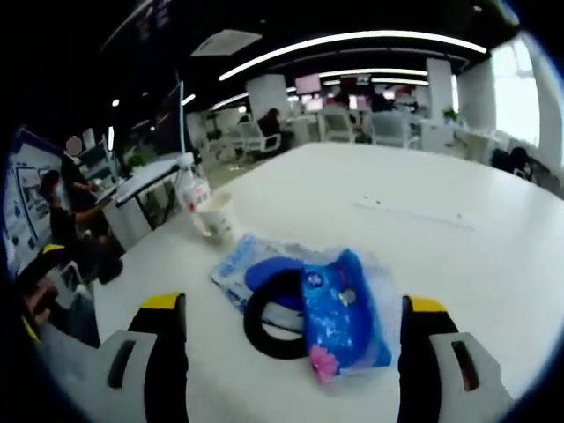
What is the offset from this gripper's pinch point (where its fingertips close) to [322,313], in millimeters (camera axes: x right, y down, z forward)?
(20, 42, 37)

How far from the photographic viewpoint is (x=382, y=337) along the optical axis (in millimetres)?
122

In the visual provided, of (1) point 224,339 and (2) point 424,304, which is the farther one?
(1) point 224,339

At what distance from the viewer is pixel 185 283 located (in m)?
0.268

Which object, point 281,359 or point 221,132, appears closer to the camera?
point 281,359

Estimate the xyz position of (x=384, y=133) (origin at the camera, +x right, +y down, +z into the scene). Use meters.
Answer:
(1.078, -0.936, 1.811)

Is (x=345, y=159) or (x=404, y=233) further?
(x=345, y=159)

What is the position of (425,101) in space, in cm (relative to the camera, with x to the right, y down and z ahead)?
(373.9, -315.3, 346.6)

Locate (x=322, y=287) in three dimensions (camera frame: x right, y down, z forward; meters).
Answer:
(0.033, 0.077, 0.186)

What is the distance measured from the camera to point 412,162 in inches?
22.70

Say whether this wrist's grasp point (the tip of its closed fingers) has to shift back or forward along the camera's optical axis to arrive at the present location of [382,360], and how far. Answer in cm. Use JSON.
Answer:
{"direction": "back", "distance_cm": 2.5}

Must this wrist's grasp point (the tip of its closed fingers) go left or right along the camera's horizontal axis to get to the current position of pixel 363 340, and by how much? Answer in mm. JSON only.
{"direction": "right", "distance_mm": 53}

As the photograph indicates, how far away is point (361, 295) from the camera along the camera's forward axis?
162 mm

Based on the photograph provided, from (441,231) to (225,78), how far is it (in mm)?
5968

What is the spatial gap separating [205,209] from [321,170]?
40.6cm

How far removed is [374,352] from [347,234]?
218 mm

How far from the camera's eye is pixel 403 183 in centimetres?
44.5

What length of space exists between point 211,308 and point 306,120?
3.606m

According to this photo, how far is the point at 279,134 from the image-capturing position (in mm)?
3012

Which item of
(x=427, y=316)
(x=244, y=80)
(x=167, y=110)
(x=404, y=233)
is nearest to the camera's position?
(x=427, y=316)

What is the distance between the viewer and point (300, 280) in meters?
0.196

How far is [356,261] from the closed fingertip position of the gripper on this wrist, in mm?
73

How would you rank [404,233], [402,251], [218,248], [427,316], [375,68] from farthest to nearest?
[375,68], [218,248], [404,233], [402,251], [427,316]

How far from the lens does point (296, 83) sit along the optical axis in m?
2.893

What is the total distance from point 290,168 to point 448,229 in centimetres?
54.6

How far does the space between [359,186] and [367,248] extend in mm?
232

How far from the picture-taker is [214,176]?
3414mm
